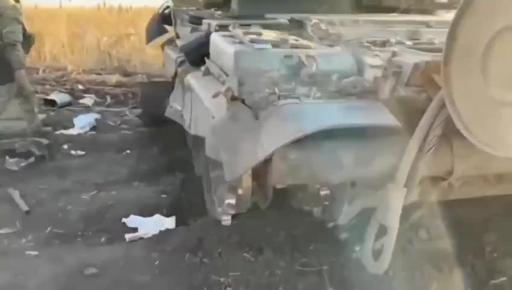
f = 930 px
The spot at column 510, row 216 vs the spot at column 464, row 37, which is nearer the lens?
the spot at column 464, row 37

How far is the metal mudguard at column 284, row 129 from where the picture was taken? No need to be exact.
3.7m

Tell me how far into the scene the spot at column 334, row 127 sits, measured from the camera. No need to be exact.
3.7m

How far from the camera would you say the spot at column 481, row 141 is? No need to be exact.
3.6m

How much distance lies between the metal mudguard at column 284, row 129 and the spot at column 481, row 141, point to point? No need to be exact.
0.8m

